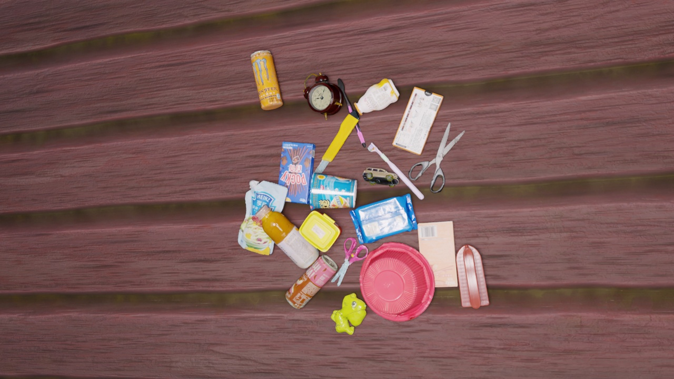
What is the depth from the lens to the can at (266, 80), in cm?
126.6
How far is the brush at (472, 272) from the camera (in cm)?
113.2
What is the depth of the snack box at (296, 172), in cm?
126.0
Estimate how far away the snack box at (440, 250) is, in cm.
117.2
